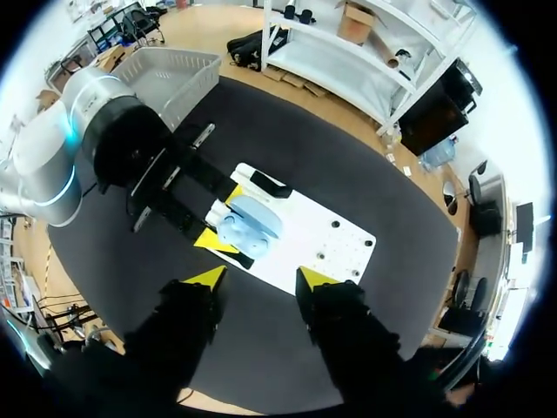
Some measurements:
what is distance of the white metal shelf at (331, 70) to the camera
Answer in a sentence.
The camera is separated from the white metal shelf at (331, 70) by 116.5 cm.

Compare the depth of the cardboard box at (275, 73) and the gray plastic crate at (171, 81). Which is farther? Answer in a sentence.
Comparing how far the cardboard box at (275, 73) and the gray plastic crate at (171, 81) are from the camera, the farther is the cardboard box.

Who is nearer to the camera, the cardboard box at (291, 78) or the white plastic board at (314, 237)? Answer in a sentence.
Comparing the cardboard box at (291, 78) and the white plastic board at (314, 237), the smaller distance from the camera belongs to the white plastic board.

